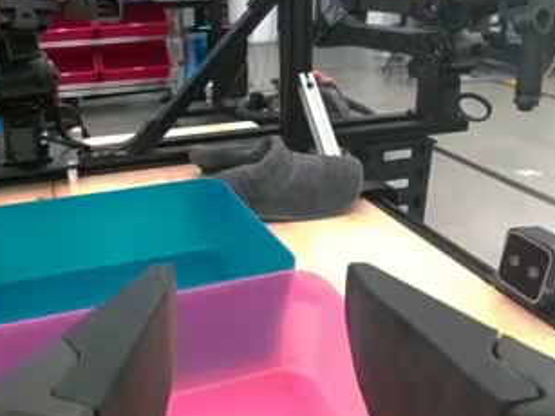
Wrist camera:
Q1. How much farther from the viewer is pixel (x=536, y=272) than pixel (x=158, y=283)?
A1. 35.2 centimeters

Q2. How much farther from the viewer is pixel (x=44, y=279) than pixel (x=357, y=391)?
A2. 15.7 centimeters

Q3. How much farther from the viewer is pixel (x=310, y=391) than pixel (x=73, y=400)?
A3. 32.0 centimeters

